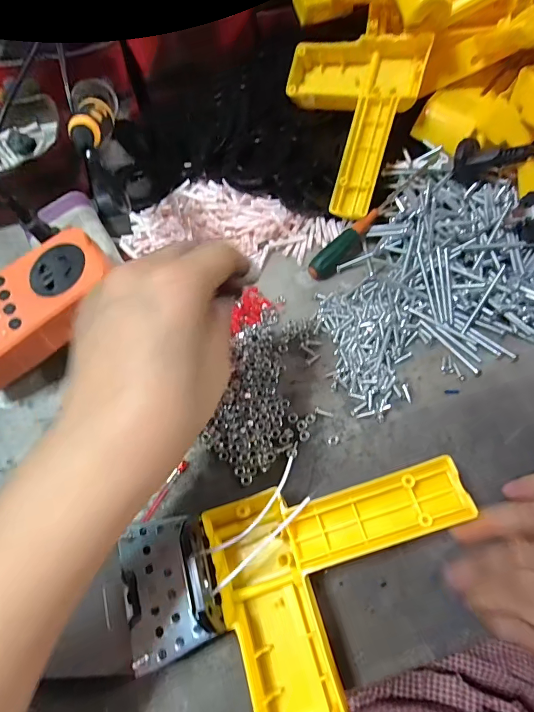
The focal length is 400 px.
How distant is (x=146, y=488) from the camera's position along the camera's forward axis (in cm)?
15.6

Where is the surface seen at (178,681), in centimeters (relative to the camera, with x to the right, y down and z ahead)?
(-4.8, 17.9, 21.8)

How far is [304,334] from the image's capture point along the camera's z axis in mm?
308

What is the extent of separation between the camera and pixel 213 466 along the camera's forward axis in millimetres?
268

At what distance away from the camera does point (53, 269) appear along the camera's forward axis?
27.2 cm

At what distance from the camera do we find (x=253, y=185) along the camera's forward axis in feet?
1.152

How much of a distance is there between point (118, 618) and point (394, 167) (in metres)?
0.389

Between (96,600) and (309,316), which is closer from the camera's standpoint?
(96,600)

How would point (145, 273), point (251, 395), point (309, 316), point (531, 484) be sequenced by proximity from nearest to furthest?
point (145, 273) → point (531, 484) → point (251, 395) → point (309, 316)

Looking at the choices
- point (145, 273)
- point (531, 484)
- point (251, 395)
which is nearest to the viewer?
point (145, 273)

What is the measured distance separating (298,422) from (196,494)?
0.273 feet

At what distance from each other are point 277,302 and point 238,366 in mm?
69

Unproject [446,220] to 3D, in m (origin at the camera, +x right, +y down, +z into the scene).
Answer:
(0.146, -0.110, 0.323)

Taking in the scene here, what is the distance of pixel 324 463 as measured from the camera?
0.877ft

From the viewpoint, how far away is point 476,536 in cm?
20.3

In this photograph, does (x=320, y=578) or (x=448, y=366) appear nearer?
(x=320, y=578)

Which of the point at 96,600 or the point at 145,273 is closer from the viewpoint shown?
the point at 145,273

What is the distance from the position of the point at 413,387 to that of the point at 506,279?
0.350 ft

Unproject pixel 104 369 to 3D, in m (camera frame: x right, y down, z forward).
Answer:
(-0.065, 0.005, 0.159)

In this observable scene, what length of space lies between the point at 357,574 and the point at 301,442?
0.085 meters

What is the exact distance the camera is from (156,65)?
1.283ft

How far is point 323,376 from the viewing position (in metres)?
0.294

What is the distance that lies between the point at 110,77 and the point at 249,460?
38.5 centimetres
